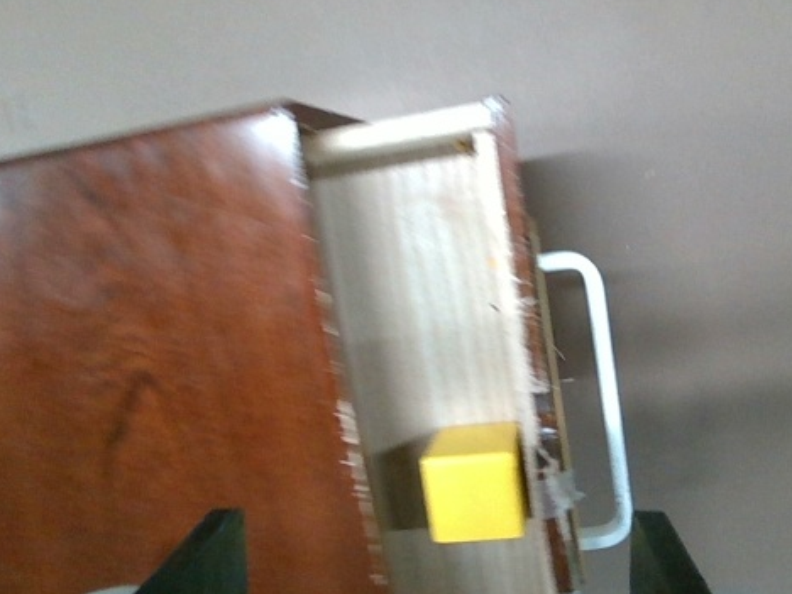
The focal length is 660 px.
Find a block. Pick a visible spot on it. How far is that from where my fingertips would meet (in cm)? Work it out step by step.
Where the fingertips would meet: at (439, 526), depth ~ 16.4 cm
Block: at (469, 466), depth ~ 31.4 cm
Forward = object depth - fingertip depth = 31.4 - 16.4 = 15.0 cm
Right of the fingertips ~ 0.5 cm
Down from the fingertips ~ 2.8 cm
Straight-line distance = sqrt(forward**2 + right**2 + down**2) = sqrt(15.0**2 + 0.5**2 + 2.8**2) = 15.3 cm
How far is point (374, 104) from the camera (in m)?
0.492
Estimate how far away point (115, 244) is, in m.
0.312
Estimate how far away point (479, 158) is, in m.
0.316
